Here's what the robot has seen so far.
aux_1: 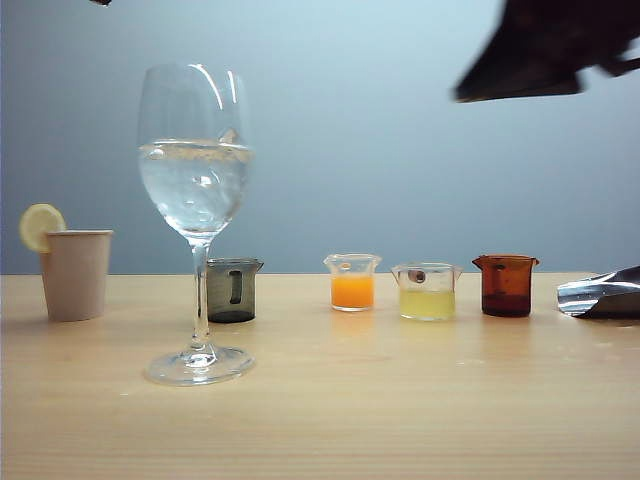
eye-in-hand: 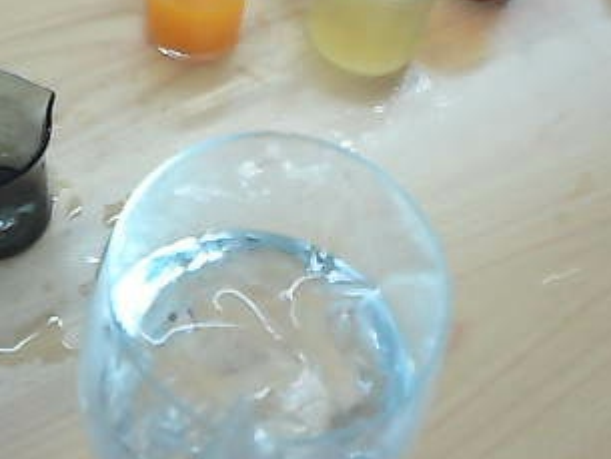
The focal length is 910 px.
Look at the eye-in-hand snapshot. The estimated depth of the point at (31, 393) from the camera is 13.8 inches.
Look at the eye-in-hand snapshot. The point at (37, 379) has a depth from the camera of 13.9 inches.
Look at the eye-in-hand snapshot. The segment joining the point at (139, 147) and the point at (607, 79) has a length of 9.9 inches.
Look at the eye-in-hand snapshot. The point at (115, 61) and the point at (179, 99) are 1.5 inches apart.
